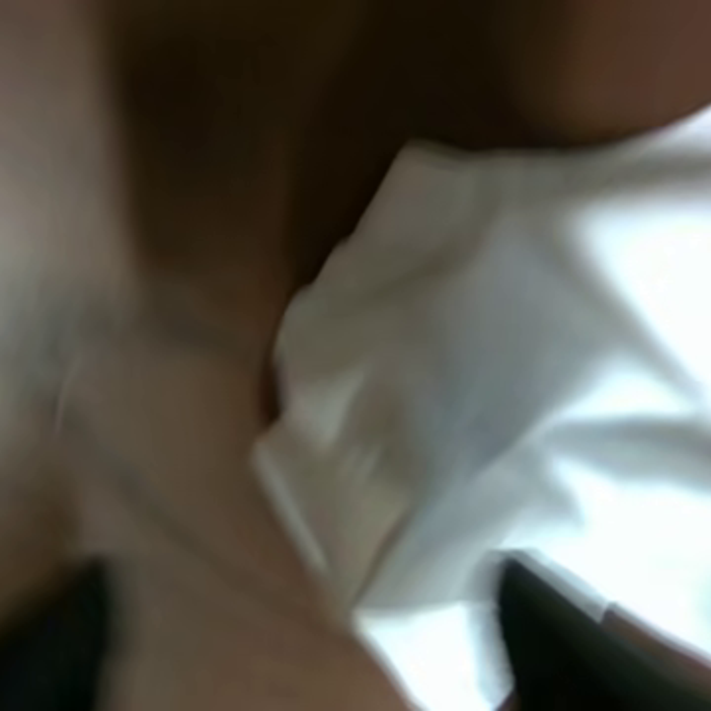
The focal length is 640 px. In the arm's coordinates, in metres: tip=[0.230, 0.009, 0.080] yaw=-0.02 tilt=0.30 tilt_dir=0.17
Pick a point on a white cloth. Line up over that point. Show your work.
White cloth: pixel (605, 342)
Where the gripper would land: (205, 351)
Gap right in the image ≈ 0.129 m
Gap up in the image ≈ -0.009 m
Image right, in the arm's axes = (cos(yaw), sin(yaw)) = (cos(-0.02), sin(-0.02)) = (1.000, -0.020)
Image up, in the arm's axes = (-sin(yaw), cos(yaw)) = (0.020, 1.000)
Move = gap right * image right + gap up * image up = 0.129 * (1.000, -0.020) + (-0.009) * (0.020, 1.000) = (0.129, -0.012) m
New position = tip + move = (0.230, 0.009) + (0.129, -0.012) = (0.359, -0.003) m
Length of the move = sqrt(0.129^2 + (-0.012)^2) = 0.130 m
Lined up to begin with (within 0.02 m)? 0.130 >= 0.02, so no
